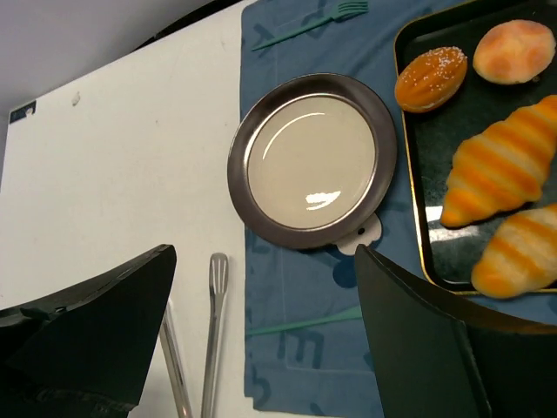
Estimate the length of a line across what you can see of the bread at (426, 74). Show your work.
True span: about 5.5 cm
Edges: (413, 61), (449, 97)
Span in pixels = sqrt((449 - 413)^2 + (97 - 61)^2) = 51 px
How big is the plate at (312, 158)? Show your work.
True span: about 22.3 cm
Edges: (264, 239), (358, 82)
Span in pixels = sqrt((358 - 264)^2 + (239 - 82)^2) = 183 px
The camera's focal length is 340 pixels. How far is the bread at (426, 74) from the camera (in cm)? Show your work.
Distance = focal length * true span / span in pixels = 340 * 5.5 / 51 = 36.7 cm
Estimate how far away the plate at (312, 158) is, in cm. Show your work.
Distance = focal length * true span / span in pixels = 340 * 22.3 / 183 = 41.4 cm
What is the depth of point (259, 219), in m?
0.443
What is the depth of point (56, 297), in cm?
8.4
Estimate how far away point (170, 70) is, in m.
0.607
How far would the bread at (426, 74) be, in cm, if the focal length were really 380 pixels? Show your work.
Distance = focal length * true span / span in pixels = 380 * 5.5 / 51 = 41.0 cm
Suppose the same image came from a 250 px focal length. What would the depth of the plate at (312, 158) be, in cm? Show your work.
Distance = focal length * true span / span in pixels = 250 * 22.3 / 183 = 30.5 cm
